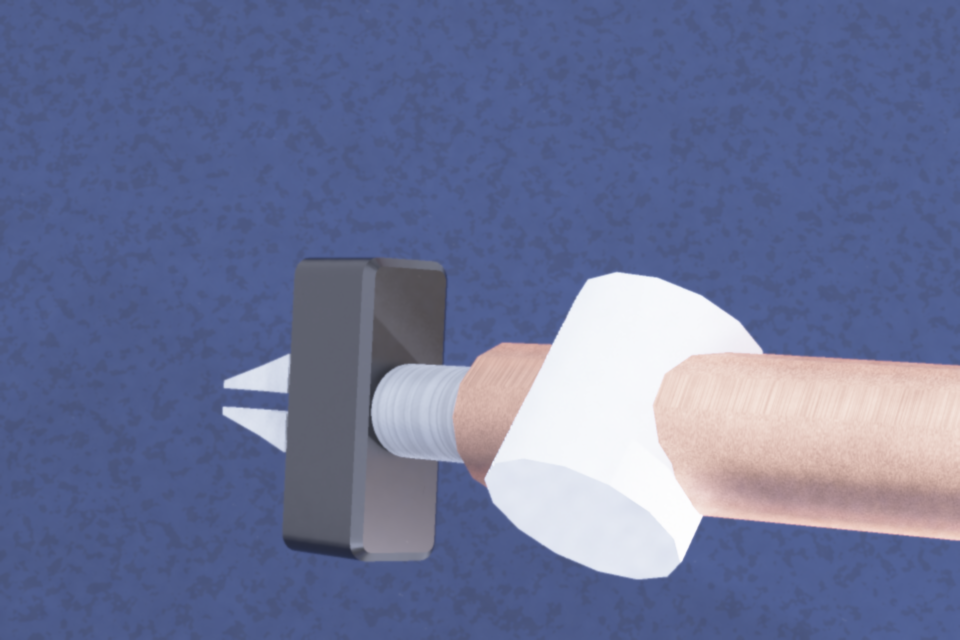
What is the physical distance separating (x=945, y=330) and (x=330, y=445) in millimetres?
1446

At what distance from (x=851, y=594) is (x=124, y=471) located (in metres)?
0.668

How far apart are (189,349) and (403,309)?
1364 millimetres

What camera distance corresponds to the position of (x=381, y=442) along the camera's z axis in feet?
3.701

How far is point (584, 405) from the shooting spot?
99.0 cm

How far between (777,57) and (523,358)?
1.644 m

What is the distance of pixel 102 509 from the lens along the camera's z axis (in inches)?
94.54

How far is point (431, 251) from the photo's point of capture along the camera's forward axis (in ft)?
8.315

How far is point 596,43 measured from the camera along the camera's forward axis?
2.652 metres

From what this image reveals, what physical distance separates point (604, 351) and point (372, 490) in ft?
0.554

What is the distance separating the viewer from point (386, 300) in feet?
3.717

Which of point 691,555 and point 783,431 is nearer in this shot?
point 783,431

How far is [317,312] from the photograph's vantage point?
3.786ft

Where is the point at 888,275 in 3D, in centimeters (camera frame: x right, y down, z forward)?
(39.0, -4.2, 252.5)

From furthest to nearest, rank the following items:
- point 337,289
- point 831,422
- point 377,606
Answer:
point 377,606, point 337,289, point 831,422

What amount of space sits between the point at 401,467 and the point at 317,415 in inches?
1.75

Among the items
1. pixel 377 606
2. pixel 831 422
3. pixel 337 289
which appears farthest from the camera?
pixel 377 606

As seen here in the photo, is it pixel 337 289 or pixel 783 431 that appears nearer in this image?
pixel 783 431

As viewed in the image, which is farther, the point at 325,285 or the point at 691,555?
the point at 691,555

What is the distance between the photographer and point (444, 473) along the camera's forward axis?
2.421 m

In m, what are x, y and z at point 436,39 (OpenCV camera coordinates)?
(-0.044, -0.281, 2.653)

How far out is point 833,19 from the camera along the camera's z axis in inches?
105.06

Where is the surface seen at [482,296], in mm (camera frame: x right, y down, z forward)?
(2, -22, 2511)
